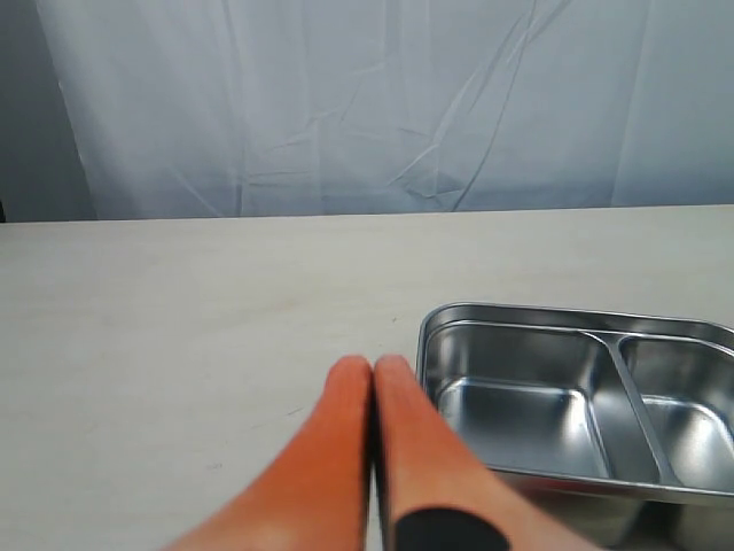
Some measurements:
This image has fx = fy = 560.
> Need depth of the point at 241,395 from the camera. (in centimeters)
41.2 cm.
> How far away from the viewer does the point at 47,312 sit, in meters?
0.511 m.
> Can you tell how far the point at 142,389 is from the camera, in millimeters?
420 mm.
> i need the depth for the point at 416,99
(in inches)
27.6 in.
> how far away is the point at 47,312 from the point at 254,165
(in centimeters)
31.2 cm.
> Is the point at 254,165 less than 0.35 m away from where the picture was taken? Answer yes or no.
No.
